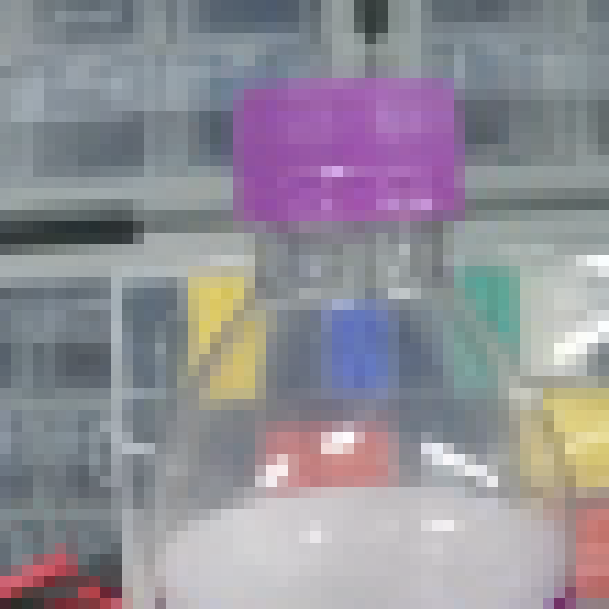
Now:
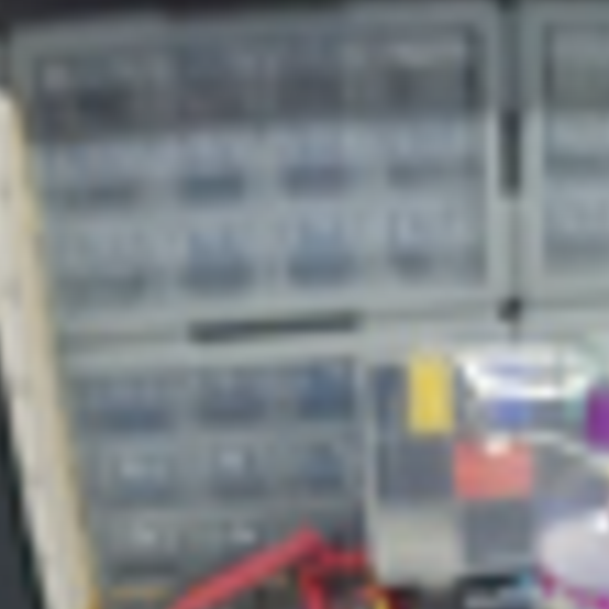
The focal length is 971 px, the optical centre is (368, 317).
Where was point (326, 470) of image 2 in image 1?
[101, 461]
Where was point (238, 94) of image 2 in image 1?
out of view
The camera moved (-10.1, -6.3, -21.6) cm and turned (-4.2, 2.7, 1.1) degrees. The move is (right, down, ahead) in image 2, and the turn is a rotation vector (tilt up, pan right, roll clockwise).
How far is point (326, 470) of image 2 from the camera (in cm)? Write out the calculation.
Match in image 1: (101, 461)
Lens distortion: too large to triangulate
Estimated depth ≈ 60.1 cm
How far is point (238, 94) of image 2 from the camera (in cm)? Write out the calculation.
Match in image 1: out of view, so can't triangulate
Estimated depth ≈ 52.6 cm
